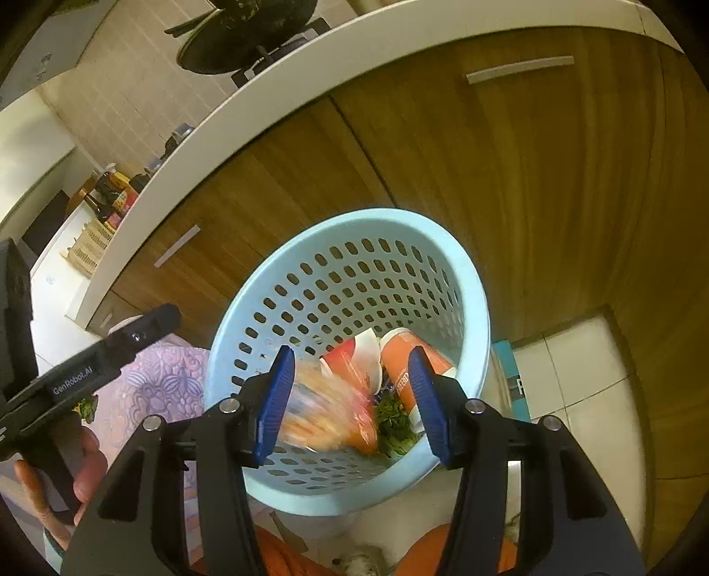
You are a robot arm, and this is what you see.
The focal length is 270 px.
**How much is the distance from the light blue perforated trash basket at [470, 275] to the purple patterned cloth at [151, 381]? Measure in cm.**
37.5

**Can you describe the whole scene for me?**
A gripper with two blue-tipped fingers is held over a light blue perforated basket containing crumpled packaging, an orange and white cup-like item and some leafy greens. Around it is a kitchen with wood-grain cabinets, a pale countertop and a light tiled floor. A wok sits on the stove at the top, and bottles stand on the counter to the left.

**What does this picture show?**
It shows a gripper above a light blue perforated basket with discarded-looking items inside, in a kitchen with wooden cabinets.

